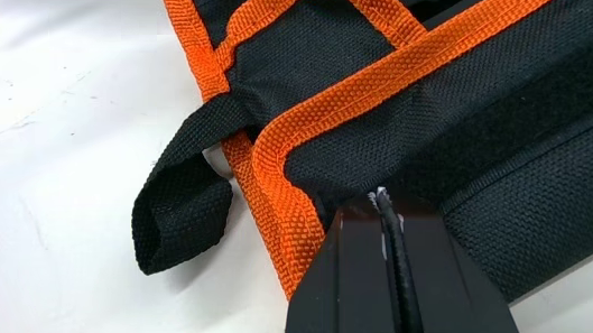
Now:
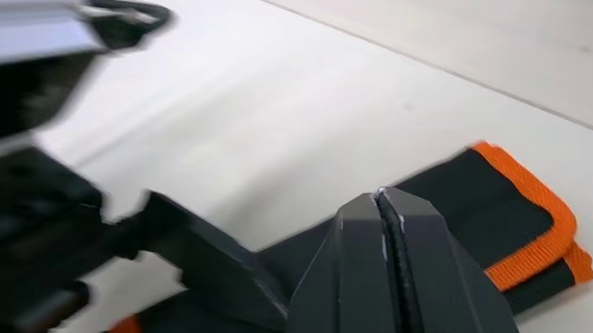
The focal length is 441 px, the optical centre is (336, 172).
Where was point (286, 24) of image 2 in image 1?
out of view
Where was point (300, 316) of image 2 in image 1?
on the gripper
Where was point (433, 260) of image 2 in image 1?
on the gripper
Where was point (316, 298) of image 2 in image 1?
on the gripper
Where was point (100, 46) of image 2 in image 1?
out of view
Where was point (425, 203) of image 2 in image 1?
on the gripper
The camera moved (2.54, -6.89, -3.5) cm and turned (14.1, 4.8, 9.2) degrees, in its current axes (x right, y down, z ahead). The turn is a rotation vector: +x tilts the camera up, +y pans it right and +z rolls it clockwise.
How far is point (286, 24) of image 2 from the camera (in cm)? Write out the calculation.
In image 1: out of view, so can't triangulate
Depth ~ 36.8 cm
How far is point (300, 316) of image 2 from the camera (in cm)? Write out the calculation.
In image 1: it moves with the camera, so can't triangulate
Depth ~ 6.3 cm
